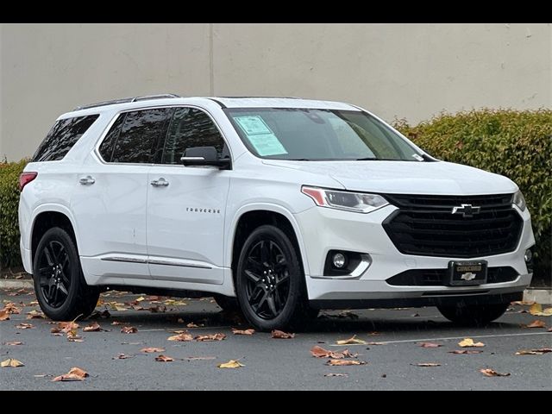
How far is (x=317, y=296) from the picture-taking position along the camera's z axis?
32.7 ft

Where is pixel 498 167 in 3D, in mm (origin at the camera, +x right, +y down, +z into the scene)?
(2203, -389, 13375)

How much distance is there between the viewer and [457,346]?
9500 millimetres

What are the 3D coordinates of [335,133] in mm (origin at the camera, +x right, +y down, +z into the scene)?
(496, -619, 11320)

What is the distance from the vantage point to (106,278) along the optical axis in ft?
39.3

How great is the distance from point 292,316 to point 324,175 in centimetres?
109

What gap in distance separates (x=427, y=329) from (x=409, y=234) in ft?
3.66

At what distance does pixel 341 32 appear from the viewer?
17562 millimetres

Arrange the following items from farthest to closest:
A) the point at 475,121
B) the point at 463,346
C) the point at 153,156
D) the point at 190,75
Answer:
the point at 190,75
the point at 475,121
the point at 153,156
the point at 463,346

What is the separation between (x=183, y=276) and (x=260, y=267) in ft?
3.21

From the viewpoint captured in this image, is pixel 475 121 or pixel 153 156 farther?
pixel 475 121

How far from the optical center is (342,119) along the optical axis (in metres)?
11.7

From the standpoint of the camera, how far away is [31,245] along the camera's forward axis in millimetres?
12914

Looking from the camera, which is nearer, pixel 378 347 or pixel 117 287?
pixel 378 347

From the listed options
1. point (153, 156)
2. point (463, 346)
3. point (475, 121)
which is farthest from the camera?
point (475, 121)

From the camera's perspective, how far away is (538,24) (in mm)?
15812

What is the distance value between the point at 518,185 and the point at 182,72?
23.5 ft

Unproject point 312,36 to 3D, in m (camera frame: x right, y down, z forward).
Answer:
(0.49, -2.25, 17.84)

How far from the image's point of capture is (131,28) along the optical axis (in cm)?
1961

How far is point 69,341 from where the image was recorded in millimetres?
10500

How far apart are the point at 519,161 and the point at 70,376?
6.45 metres

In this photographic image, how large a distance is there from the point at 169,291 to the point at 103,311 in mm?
2077
